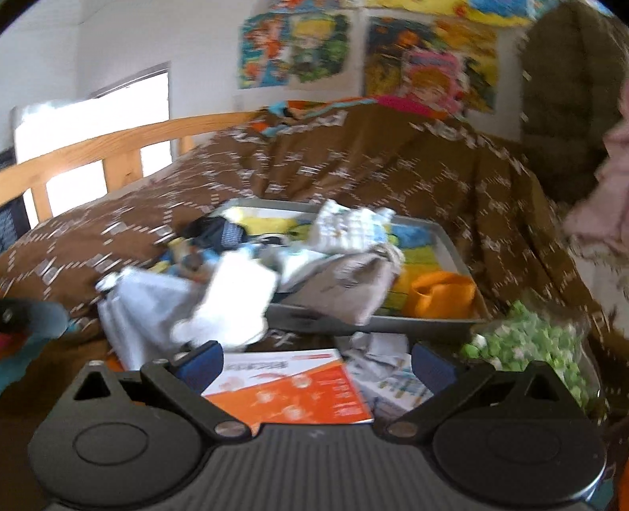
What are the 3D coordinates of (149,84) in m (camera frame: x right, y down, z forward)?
(-0.961, -1.021, 1.317)

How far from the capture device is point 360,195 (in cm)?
55.9

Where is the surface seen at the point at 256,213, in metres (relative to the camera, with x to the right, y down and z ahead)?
(-0.098, -0.071, 0.491)

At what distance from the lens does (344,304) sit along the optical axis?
0.242 meters

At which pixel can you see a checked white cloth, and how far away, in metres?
(349, 226), 0.418 metres

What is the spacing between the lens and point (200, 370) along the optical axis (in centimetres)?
9.6

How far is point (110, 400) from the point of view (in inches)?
2.11

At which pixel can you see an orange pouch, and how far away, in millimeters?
(440, 296), 283 millimeters

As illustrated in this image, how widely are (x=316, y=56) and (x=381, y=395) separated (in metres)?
1.240

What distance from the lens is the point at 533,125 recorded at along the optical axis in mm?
617

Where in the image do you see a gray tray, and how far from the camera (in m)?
(445,243), 0.417 m

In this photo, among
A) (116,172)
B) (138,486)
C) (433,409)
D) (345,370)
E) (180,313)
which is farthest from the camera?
(116,172)

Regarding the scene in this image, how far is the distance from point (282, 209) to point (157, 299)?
0.292m

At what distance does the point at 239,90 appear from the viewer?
1191 millimetres

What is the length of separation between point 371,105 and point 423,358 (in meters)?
0.745

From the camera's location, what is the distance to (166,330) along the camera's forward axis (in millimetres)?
222

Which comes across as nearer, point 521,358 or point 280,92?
point 521,358

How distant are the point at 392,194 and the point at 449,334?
36.8cm

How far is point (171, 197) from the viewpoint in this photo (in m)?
0.442

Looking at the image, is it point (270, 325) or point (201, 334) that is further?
point (270, 325)
